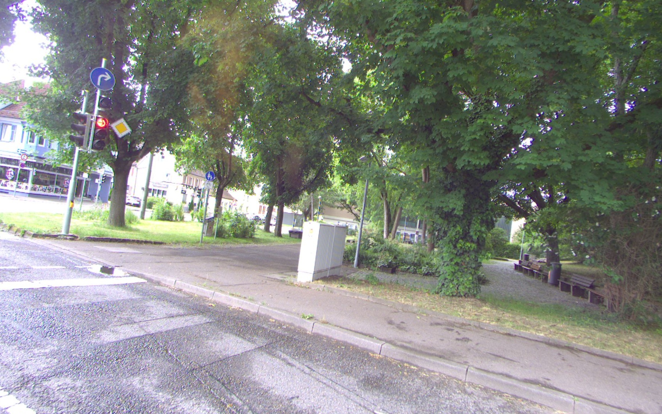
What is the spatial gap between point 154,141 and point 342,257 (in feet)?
31.3

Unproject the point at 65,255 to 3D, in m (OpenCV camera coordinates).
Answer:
(-5.82, 1.03, 8.27)

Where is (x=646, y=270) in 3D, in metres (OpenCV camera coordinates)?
(6.07, 1.17, 7.08)

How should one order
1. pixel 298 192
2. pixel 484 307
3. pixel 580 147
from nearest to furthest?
pixel 580 147
pixel 484 307
pixel 298 192

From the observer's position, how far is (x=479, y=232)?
25.0 feet

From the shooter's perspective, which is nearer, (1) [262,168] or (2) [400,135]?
(2) [400,135]

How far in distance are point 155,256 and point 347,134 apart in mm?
6006

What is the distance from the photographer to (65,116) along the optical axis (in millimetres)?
14834

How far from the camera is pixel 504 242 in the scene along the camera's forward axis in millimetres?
42635

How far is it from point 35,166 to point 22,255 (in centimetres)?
3763

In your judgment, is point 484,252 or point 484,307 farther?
point 484,252

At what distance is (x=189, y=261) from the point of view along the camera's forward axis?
9.96 m

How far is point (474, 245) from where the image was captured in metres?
8.32

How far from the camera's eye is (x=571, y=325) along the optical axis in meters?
7.37

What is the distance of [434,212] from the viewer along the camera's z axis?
8303 mm

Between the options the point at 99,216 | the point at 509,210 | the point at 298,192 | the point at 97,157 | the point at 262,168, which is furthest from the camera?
the point at 509,210

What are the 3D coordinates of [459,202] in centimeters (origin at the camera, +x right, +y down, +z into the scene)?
(273, -9, 788)

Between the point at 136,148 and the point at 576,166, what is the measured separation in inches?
591

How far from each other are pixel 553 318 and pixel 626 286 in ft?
5.77

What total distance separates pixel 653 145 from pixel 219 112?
11310mm

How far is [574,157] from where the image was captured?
5888 millimetres

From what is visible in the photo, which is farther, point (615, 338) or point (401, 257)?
point (401, 257)

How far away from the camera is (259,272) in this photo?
9706mm
